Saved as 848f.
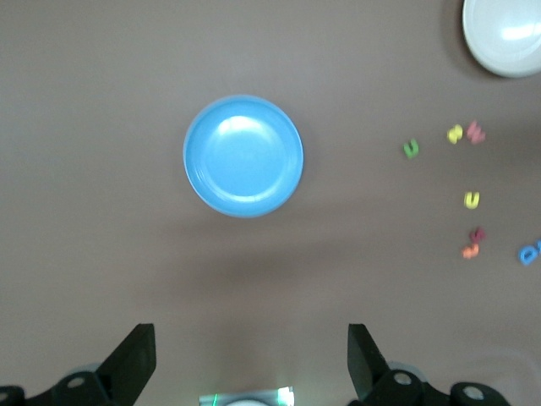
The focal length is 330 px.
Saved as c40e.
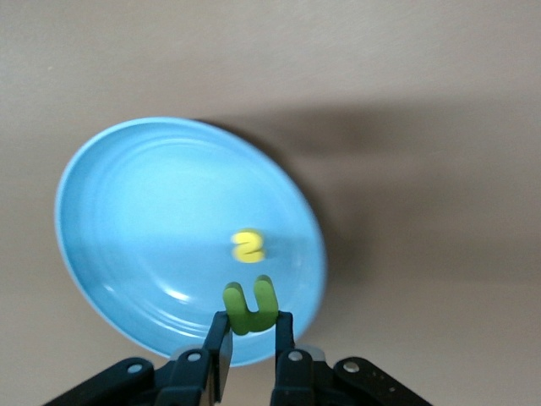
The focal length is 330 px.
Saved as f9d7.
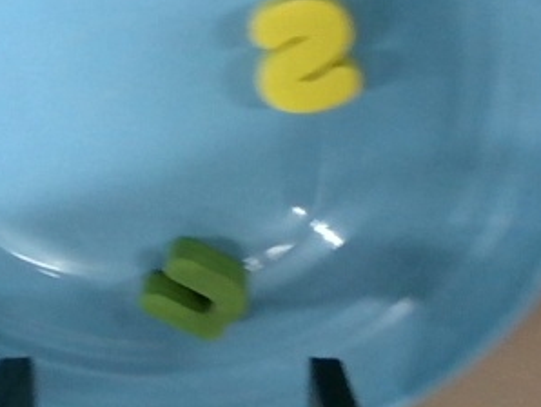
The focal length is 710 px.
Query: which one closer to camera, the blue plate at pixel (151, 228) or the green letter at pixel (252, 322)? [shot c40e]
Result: The green letter.
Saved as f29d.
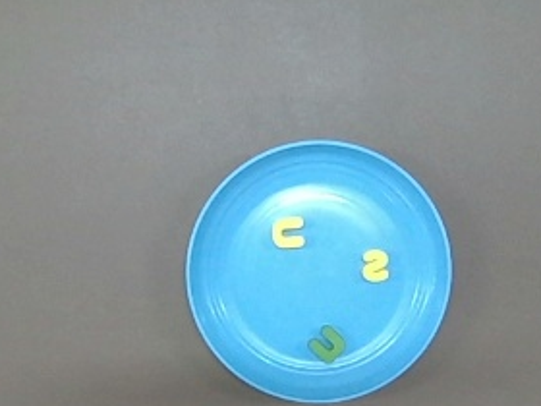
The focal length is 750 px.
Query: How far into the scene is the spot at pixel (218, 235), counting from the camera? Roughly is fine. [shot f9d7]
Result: Approximately 17 centimeters.
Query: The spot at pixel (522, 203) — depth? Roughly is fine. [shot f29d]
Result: Approximately 59 centimeters.
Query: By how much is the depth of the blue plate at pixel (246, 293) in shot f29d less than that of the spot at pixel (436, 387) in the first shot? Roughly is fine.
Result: 11 centimeters.
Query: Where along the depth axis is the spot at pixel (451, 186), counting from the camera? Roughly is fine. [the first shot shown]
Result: Approximately 60 centimeters.
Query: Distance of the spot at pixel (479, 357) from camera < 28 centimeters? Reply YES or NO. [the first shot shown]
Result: NO.
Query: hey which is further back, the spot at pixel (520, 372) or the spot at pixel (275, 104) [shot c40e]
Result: The spot at pixel (520, 372).
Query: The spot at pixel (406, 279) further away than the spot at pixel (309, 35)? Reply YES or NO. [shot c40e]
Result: YES.
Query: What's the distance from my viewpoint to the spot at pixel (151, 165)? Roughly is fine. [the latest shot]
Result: Approximately 59 centimeters.
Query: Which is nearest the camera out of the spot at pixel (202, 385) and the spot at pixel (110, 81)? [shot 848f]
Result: The spot at pixel (110, 81).
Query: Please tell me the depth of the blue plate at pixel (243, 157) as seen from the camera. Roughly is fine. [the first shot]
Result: Approximately 56 centimeters.
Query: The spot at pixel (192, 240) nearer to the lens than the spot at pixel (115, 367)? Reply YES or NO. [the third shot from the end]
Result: NO.
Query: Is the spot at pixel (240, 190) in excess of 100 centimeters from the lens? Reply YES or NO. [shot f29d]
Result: NO.
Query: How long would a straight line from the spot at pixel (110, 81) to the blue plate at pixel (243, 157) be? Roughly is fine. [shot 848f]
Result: Approximately 25 centimeters.
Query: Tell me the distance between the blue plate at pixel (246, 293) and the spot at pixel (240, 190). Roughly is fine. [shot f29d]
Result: Approximately 8 centimeters.
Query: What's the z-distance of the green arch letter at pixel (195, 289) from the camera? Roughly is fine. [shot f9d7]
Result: Approximately 18 centimeters.
